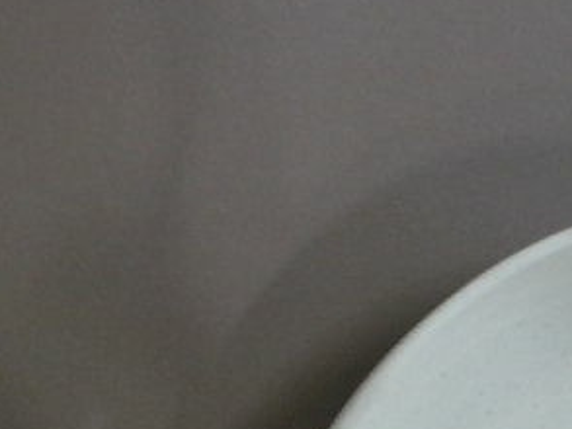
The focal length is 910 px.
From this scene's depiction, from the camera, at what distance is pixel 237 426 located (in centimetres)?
19.4

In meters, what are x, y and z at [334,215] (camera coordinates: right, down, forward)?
(0.011, 0.000, 0.206)

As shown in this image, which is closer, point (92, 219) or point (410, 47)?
point (92, 219)

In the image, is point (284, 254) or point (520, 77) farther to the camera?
point (520, 77)

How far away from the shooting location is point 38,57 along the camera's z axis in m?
0.182

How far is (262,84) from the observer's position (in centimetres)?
20.1

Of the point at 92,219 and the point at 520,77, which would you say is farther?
the point at 520,77

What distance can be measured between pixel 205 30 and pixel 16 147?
0.048 m

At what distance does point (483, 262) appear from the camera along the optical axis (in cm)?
22.0

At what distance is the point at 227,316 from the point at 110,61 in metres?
0.059

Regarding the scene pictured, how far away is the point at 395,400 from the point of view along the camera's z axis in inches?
7.36

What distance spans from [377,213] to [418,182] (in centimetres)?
1.3

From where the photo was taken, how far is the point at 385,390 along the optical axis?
185mm

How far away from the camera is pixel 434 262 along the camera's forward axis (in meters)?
0.215

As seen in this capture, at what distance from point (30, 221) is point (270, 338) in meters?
0.057

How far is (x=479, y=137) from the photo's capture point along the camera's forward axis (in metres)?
0.221

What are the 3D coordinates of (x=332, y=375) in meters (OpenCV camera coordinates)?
(0.010, 0.036, 0.203)

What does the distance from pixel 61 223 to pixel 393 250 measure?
7.6 cm

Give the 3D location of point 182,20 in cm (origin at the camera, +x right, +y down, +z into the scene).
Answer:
(-2.2, -4.1, 19.4)

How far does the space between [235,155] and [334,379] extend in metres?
0.055

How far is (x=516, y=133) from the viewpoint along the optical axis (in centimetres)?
22.5
